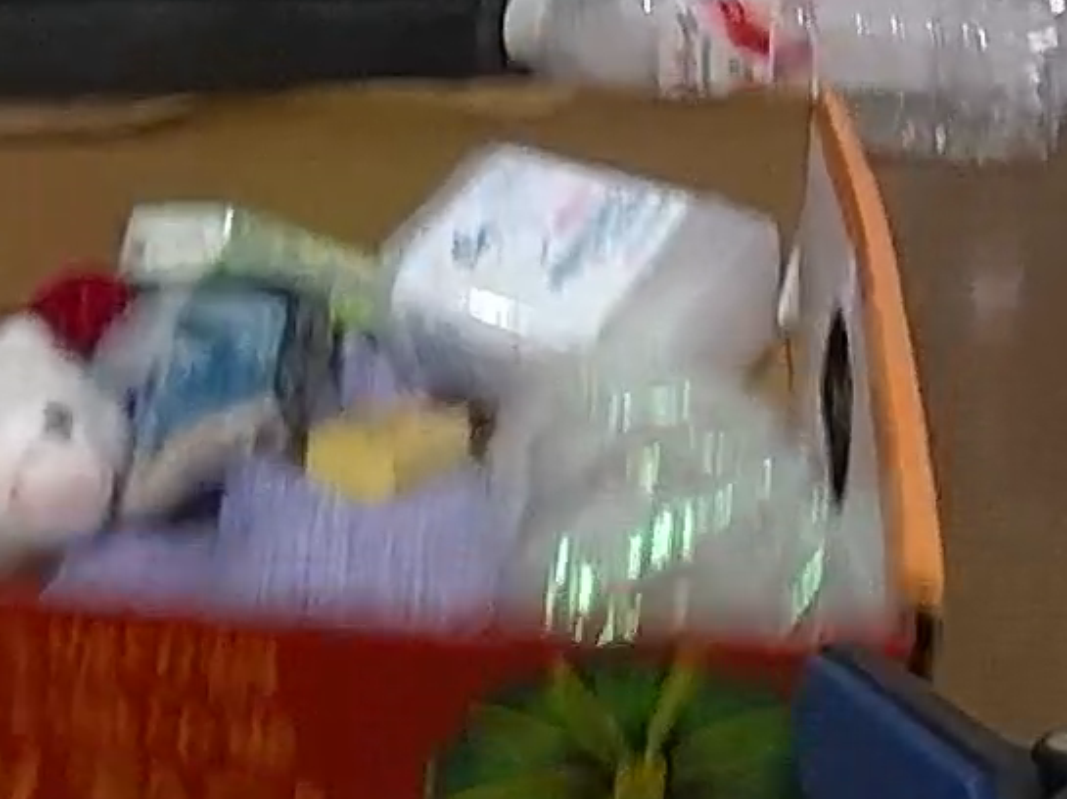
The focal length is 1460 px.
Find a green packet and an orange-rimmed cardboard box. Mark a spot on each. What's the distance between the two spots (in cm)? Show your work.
Green packet: at (171, 239), depth ≈ 37.1 cm
Orange-rimmed cardboard box: at (498, 780), depth ≈ 20.6 cm
Difference across the image ≈ 11.3 cm
Depth difference = 37.1 - 20.6 = 16.5 cm
Total distance = √(difference across the image² + depth difference²) = √(11.3² + 16.5²) = 20.0 cm
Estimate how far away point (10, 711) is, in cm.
22.0
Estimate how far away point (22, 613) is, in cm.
20.8
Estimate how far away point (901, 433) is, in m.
0.22
